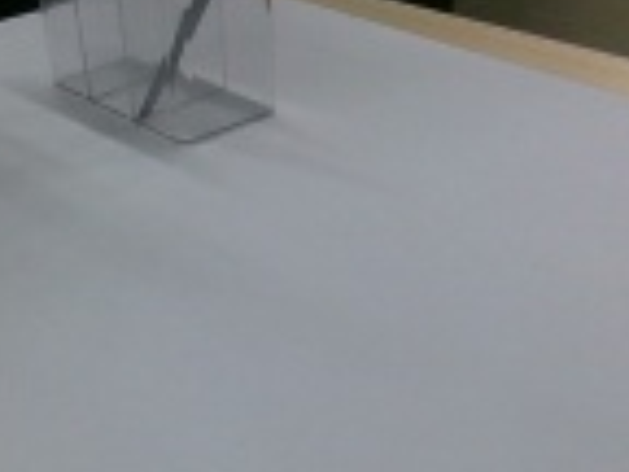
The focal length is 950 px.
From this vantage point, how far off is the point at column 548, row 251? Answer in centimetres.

35.6 cm

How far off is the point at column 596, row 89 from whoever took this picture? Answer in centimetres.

49.0 cm

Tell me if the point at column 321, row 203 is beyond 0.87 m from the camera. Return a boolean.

false

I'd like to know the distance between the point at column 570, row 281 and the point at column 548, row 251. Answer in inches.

0.8 in

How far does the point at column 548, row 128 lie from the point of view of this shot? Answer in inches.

17.7 in

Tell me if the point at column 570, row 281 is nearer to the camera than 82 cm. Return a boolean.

true

